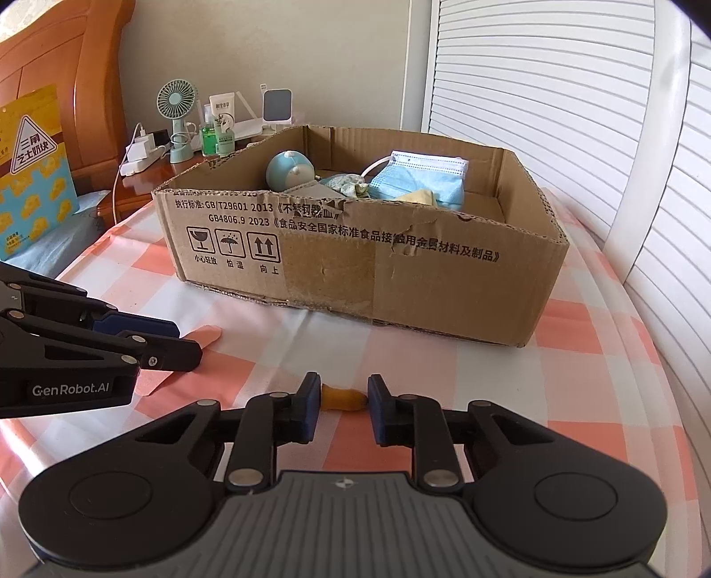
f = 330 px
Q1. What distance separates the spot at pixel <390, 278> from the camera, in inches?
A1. 7.0 inches

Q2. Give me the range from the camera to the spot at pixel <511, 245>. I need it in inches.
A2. 5.6 inches

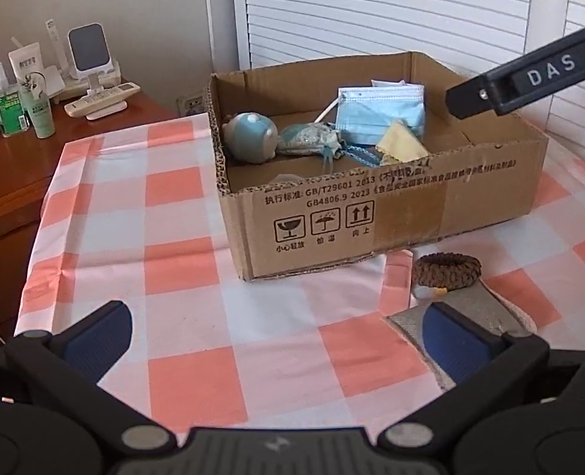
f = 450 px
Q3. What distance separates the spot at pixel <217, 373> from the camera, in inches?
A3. 10.4 inches

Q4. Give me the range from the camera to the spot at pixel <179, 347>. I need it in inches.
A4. 11.0 inches

